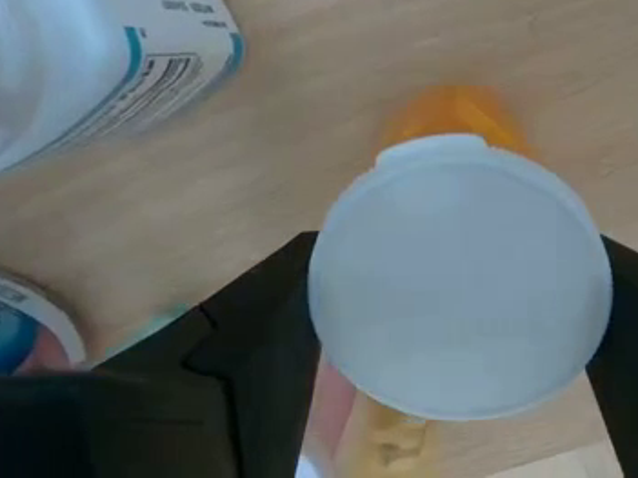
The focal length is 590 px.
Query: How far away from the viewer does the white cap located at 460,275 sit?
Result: 8 cm.
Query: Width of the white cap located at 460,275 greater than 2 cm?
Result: Yes.
